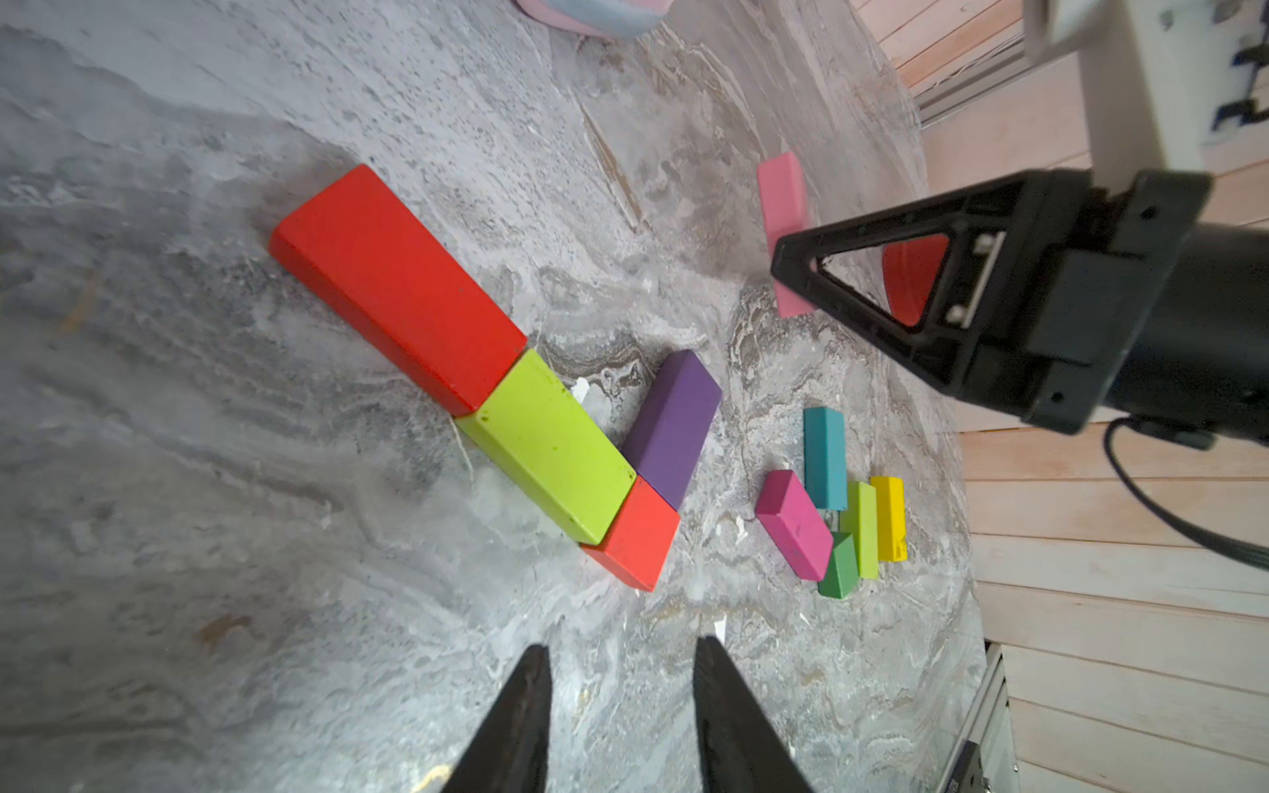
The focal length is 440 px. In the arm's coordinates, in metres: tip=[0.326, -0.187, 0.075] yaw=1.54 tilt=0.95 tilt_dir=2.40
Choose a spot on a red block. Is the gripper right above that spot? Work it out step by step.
Red block: at (350, 243)
Where the gripper would land: (495, 608)
Error right in the image: about -0.052 m
Error up in the image: about 0.089 m
Image right, in the arm's axes = (cos(yaw), sin(yaw)) = (cos(1.54), sin(1.54)) = (0.031, 1.000)
Image up, in the arm's axes = (-sin(yaw), cos(yaw)) = (-1.000, 0.031)
Move = error right * image right + error up * image up = -0.052 * (0.031, 1.000) + 0.089 * (-1.000, 0.031) = (-0.091, -0.049) m
Target = tip + move = (0.326, -0.187) + (-0.091, -0.049) = (0.235, -0.236) m
Distance to move = sqrt((-0.091)^2 + (-0.049)^2) = 0.103 m
Lined up (within 0.02 m)? 0.103 >= 0.02, so no
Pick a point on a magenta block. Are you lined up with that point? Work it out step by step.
Magenta block: at (790, 519)
Where the gripper would land: (495, 608)
Error right in the image: about 0.157 m
Error up in the image: about 0.021 m
Image right, in the arm's axes = (cos(yaw), sin(yaw)) = (cos(1.54), sin(1.54)) = (0.031, 1.000)
Image up, in the arm's axes = (-sin(yaw), cos(yaw)) = (-1.000, 0.031)
Move = error right * image right + error up * image up = 0.157 * (0.031, 1.000) + 0.021 * (-1.000, 0.031) = (-0.016, 0.158) m
Target = tip + move = (0.326, -0.187) + (-0.016, 0.158) = (0.310, -0.029) m
Distance to move = sqrt((-0.016)^2 + 0.158^2) = 0.159 m
Lined up (within 0.02 m)? 0.159 >= 0.02, so no
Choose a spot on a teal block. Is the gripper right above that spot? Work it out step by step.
Teal block: at (821, 419)
Where the gripper would land: (495, 608)
Error right in the image: about 0.207 m
Error up in the image: about 0.075 m
Image right, in the arm's axes = (cos(yaw), sin(yaw)) = (cos(1.54), sin(1.54)) = (0.031, 1.000)
Image up, in the arm's axes = (-sin(yaw), cos(yaw)) = (-1.000, 0.031)
Move = error right * image right + error up * image up = 0.207 * (0.031, 1.000) + 0.075 * (-1.000, 0.031) = (-0.069, 0.209) m
Target = tip + move = (0.326, -0.187) + (-0.069, 0.209) = (0.257, 0.022) m
Distance to move = sqrt((-0.069)^2 + 0.209^2) = 0.220 m
Lined up (within 0.02 m)? 0.220 >= 0.02, so no
